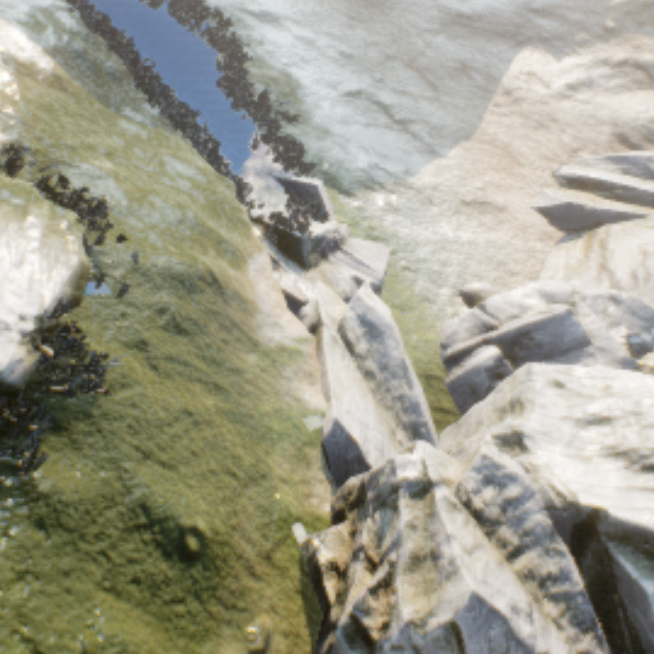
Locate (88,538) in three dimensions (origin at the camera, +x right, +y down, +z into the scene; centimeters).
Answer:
(-238, 203, 858)

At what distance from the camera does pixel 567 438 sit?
1221 cm

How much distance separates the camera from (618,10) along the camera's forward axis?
31039 millimetres

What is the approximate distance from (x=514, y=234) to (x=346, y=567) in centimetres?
1311

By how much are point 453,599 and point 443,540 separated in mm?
824

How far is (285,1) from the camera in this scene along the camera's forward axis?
78.5ft

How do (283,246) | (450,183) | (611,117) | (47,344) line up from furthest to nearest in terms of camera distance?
1. (611,117)
2. (450,183)
3. (283,246)
4. (47,344)

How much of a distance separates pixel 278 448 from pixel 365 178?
10.1 m

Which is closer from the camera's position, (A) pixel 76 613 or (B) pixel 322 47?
(A) pixel 76 613

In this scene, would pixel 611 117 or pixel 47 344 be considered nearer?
pixel 47 344

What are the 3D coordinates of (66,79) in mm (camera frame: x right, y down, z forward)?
(-4825, -4637, 14062)

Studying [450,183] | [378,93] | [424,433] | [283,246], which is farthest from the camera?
[378,93]

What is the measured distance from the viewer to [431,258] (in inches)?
735

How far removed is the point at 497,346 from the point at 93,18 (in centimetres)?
1129

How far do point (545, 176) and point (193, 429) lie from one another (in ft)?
55.3

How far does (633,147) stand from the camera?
86.4 ft

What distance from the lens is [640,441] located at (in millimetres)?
11994

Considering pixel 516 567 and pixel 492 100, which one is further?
pixel 492 100

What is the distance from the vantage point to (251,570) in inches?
391

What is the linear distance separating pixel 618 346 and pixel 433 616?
9.11 meters

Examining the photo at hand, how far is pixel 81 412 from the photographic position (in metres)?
9.19

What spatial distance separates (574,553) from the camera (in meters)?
11.1

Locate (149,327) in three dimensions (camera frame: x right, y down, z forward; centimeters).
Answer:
(-236, -8, 1078)
